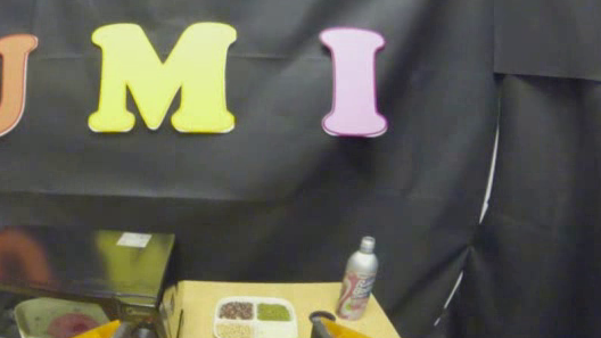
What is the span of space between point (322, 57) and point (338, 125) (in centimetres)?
18.2

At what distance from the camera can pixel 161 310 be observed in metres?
0.400

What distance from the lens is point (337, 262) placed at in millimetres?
912

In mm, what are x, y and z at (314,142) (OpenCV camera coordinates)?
(34, -68, 837)

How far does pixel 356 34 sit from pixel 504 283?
794 millimetres

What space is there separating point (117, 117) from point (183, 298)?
0.483 meters

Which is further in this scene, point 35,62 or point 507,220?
point 507,220

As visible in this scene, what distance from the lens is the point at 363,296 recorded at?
2.232 feet

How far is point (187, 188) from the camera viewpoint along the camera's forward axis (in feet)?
2.613

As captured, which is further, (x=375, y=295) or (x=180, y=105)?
(x=375, y=295)

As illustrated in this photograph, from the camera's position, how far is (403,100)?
2.811 feet

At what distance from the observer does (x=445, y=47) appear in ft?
2.766

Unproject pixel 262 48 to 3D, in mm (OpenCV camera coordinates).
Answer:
(-75, -309, 779)

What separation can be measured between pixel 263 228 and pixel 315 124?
302 millimetres

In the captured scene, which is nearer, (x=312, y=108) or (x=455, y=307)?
(x=312, y=108)

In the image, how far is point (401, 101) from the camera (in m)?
0.856

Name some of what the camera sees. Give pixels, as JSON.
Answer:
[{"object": "plate", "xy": [58, 324]}]

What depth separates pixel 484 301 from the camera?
0.862 meters
